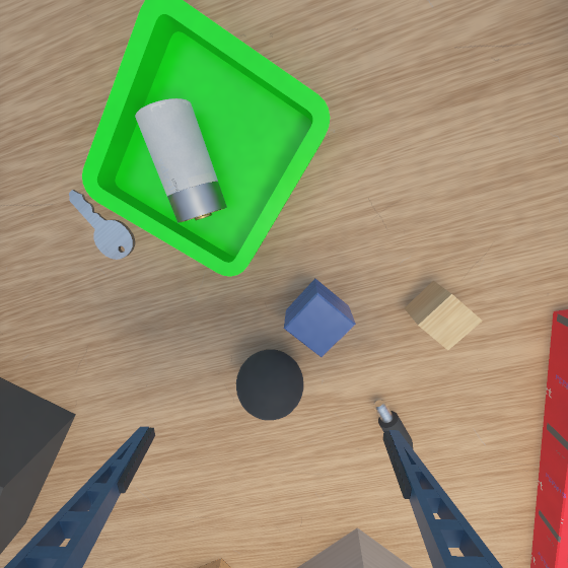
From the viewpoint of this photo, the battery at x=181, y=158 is 0.135 m away.
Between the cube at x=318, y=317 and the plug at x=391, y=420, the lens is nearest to the cube.
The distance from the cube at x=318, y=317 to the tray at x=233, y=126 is 0.107 m.
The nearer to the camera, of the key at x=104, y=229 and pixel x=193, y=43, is pixel x=193, y=43.
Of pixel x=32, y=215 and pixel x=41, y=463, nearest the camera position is pixel x=32, y=215.
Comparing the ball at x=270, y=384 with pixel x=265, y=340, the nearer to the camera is the ball at x=270, y=384.
